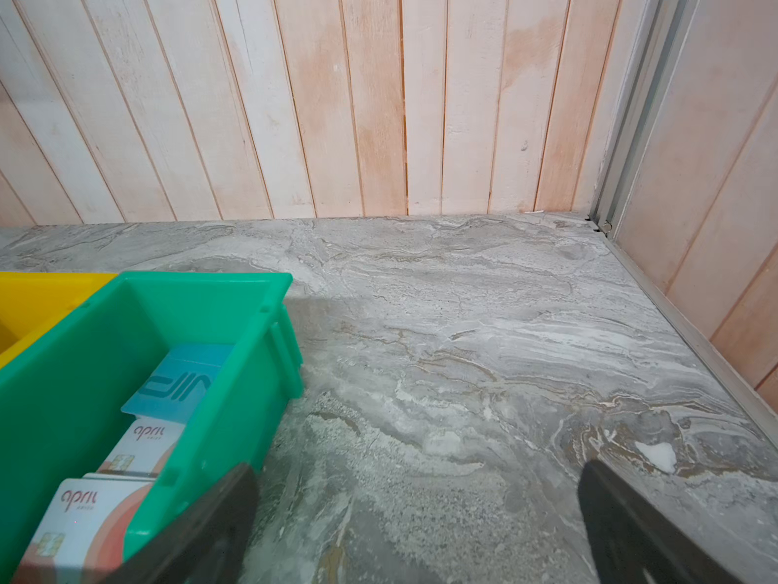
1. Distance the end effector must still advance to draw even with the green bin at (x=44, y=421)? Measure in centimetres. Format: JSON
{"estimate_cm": 6.2}
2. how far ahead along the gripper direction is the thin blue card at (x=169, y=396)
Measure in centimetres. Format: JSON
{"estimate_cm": 10.3}
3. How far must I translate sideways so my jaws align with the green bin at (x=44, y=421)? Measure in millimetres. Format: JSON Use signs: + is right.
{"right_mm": -186}
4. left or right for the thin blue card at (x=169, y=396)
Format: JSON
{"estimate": "left"}
